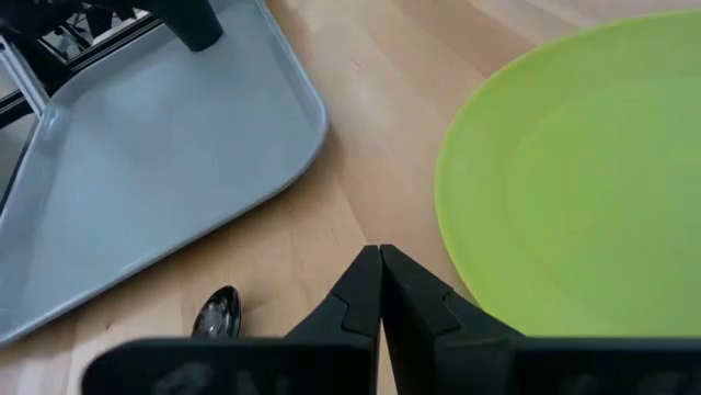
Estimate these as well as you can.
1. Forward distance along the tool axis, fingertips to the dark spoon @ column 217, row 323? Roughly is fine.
Around 0.08 m
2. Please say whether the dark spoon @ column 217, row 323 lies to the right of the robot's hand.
No
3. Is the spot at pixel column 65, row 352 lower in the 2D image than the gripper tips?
Yes
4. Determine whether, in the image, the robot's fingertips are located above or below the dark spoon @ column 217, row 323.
Above
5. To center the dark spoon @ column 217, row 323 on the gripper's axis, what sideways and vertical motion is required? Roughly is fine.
0.09 m to the left / 0.09 m down
